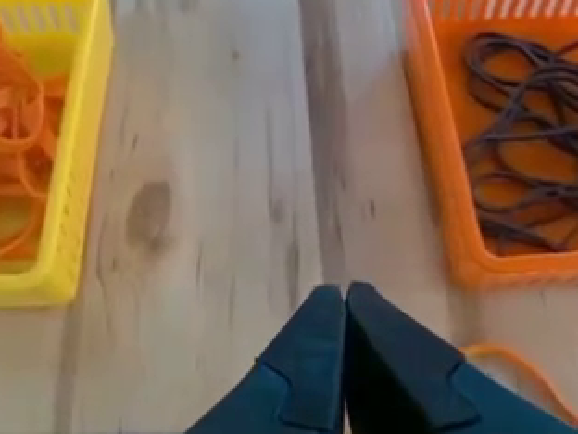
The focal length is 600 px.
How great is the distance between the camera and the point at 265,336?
0.701 feet

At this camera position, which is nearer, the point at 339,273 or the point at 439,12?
the point at 339,273

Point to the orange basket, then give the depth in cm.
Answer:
[577, 256], 16.6 cm

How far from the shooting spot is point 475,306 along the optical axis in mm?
219

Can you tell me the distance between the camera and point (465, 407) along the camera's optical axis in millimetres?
63

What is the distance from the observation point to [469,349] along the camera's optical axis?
0.689ft

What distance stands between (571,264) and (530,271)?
0.037ft

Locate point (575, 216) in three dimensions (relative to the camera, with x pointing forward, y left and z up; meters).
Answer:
(0.230, -0.110, 0.000)

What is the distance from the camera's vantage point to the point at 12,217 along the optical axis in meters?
0.23

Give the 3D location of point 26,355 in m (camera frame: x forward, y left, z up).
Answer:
(0.210, 0.091, -0.048)

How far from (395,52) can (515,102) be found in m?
0.06

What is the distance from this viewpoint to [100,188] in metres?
0.24

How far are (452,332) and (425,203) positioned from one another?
0.172 ft

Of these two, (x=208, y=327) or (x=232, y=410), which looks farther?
(x=208, y=327)

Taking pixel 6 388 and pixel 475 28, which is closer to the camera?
pixel 6 388

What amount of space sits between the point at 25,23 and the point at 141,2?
55 mm

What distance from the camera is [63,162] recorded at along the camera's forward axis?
17.8 centimetres

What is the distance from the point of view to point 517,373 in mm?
208

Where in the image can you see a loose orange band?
(530,379)
